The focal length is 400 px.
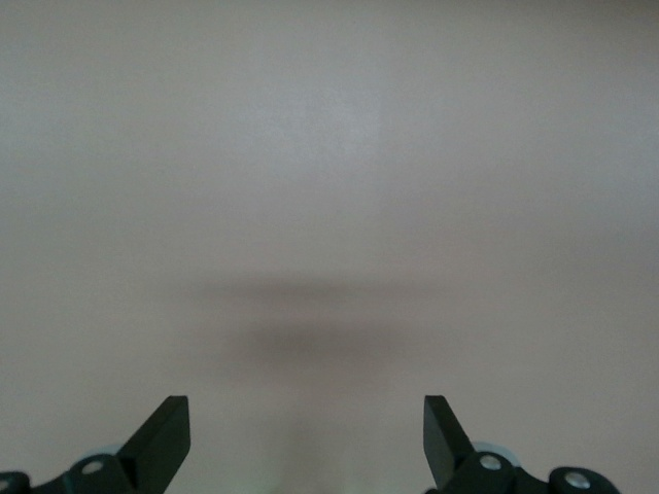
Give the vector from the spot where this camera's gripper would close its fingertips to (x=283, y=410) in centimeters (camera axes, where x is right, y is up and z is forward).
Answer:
(-6.9, -19.4, 47.9)

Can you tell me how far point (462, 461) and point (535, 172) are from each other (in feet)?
1.858

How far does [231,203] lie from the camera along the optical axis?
582 mm

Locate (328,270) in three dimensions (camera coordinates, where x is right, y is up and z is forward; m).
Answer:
(-0.006, -0.028, 0.604)

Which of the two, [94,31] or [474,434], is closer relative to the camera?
[94,31]

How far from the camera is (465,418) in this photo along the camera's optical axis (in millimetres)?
651

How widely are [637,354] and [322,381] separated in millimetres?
509

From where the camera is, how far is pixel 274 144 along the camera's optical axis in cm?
56.9

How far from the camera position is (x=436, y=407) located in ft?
0.453

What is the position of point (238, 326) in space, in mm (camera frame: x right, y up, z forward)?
(-146, -116, 616)

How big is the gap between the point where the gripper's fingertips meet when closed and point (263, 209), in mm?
448

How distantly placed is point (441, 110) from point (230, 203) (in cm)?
33.1

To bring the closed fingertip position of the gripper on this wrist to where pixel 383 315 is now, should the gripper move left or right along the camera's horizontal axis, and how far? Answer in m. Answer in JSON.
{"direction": "right", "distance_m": 0.089}

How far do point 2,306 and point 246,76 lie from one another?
0.505m

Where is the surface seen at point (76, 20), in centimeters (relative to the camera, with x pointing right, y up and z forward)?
(-34.5, 31.2, 53.4)

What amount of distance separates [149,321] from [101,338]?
82 millimetres

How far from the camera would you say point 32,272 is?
1.949ft

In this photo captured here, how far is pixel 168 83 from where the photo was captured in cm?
55.0

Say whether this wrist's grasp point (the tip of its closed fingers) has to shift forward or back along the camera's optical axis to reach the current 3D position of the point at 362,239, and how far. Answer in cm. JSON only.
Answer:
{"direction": "forward", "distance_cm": 43.2}

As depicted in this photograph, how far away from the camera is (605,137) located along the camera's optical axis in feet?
1.887

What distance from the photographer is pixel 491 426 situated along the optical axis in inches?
25.73

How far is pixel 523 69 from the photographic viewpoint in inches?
21.89

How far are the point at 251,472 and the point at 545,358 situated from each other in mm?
516
